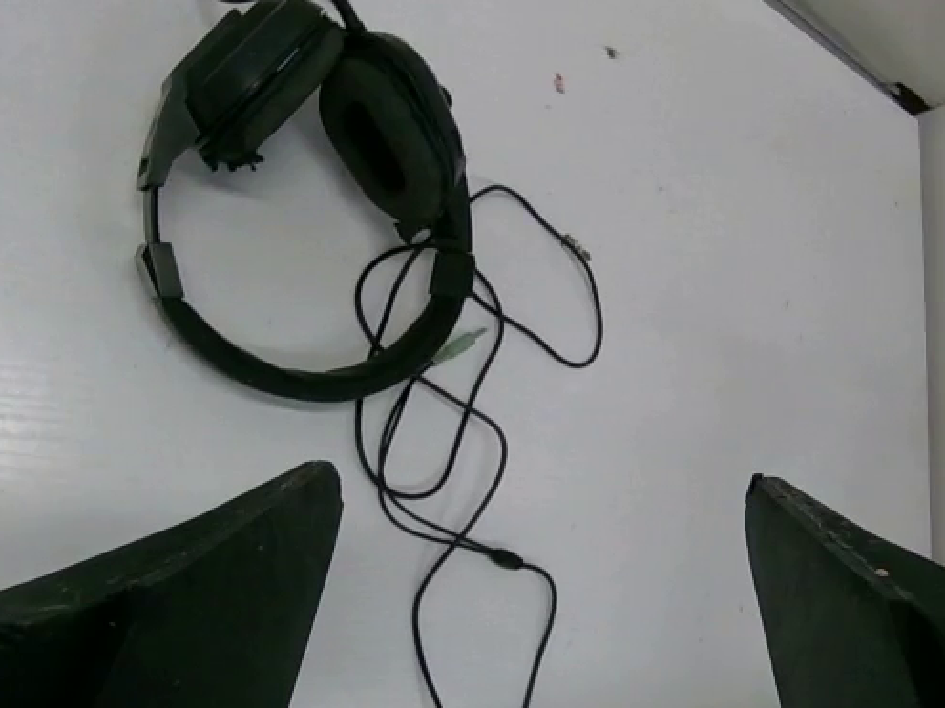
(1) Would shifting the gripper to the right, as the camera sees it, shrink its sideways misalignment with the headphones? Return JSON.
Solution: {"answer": "no"}
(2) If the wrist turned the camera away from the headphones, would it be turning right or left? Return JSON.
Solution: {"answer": "right"}
